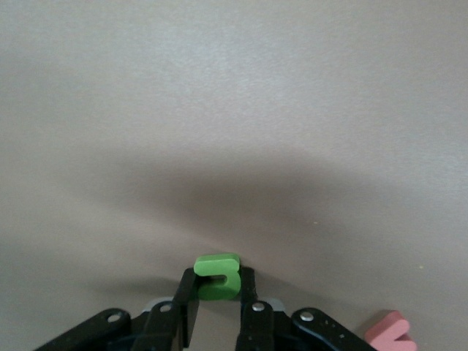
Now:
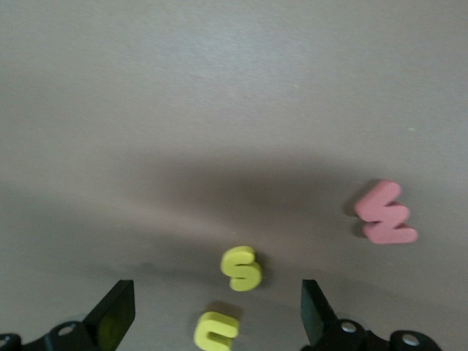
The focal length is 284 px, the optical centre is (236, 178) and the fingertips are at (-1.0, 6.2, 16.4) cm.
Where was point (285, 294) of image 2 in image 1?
out of view
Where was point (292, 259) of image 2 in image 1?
out of view
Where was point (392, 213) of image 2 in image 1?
[401, 347]
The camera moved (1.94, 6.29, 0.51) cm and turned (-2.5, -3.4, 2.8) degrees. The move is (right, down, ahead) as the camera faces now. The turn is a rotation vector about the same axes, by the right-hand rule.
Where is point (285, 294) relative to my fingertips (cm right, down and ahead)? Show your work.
In image 1: out of view, so can't triangulate
Estimated depth ≈ 17.2 cm
Right of the camera = (x − centre x) × depth / focal length = (285 − 236) × 17.2 / 284 = 3.0 cm
Down from the camera = (y − centre y) × depth / focal length = (294 − 178) × 17.2 / 284 = 7.0 cm
From the fingertips = (right, down, depth) − fingertips = (3.0, 7.0, 17.2) − (-1.0, 6.2, 16.4) = (4.0, 0.8, 0.8) cm
Between the fingers? maybe
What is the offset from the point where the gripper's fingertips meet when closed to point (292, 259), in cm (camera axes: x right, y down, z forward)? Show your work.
In image 1: out of view, so can't triangulate
Estimated depth ≈ 16.7 cm
Right of the camera = (x − centre x) × depth / focal length = (292 − 236) × 16.7 / 284 = 3.3 cm
Down from the camera = (y − centre y) × depth / focal length = (259 − 178) × 16.7 / 284 = 4.8 cm
From the fingertips = (right, down, depth) − fingertips = (3.3, 4.8, 16.7) − (-1.0, 6.2, 16.4) = (4.3, -1.4, 0.3) cm
Between the fingers? maybe
